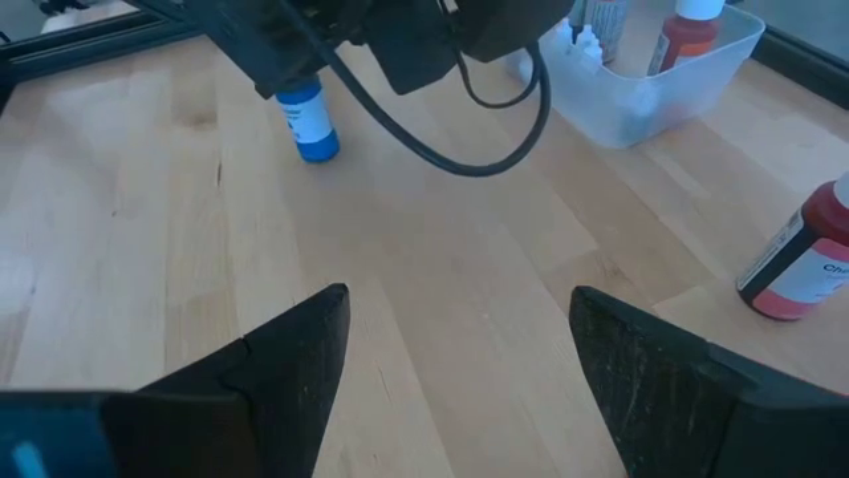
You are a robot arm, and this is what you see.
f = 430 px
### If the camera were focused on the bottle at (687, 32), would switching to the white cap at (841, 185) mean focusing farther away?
no

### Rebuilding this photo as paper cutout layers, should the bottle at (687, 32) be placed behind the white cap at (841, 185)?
yes

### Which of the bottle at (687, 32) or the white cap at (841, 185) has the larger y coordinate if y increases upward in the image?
the bottle

